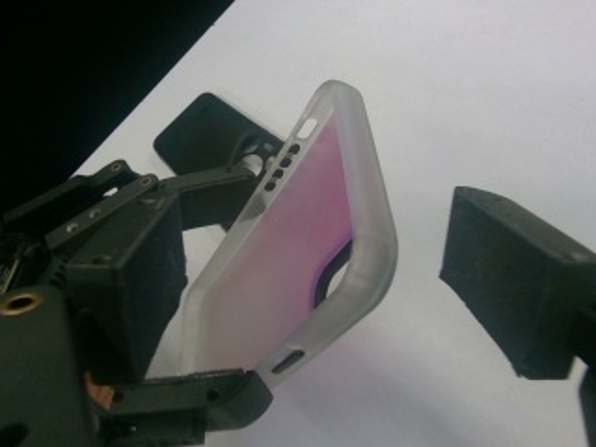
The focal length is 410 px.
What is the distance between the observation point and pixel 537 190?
8.51 inches

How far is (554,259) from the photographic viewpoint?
73 millimetres

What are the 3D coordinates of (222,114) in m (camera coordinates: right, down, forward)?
(-0.067, -0.097, 0.357)

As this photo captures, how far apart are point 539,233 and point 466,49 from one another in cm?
25.1

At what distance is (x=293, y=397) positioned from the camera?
21.7 cm

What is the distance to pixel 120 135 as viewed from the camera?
447 millimetres

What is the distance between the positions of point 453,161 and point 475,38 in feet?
0.352

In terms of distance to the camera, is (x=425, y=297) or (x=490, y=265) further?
(x=425, y=297)

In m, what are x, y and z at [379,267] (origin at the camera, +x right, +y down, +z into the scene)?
(0.015, 0.008, 0.075)

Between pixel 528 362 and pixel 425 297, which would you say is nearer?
pixel 528 362

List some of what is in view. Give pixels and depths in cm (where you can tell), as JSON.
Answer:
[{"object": "translucent phone case", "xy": [317, 252]}, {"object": "white desk", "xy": [544, 92], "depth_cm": 24.4}]

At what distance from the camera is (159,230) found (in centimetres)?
8.4

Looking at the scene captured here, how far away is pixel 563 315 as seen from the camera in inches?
2.97

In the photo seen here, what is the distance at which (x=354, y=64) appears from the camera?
33.0 cm

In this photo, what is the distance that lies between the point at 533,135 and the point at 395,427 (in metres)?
0.176

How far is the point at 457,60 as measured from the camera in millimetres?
285

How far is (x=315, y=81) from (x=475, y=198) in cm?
27.1

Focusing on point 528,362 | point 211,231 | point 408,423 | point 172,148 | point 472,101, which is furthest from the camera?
point 172,148
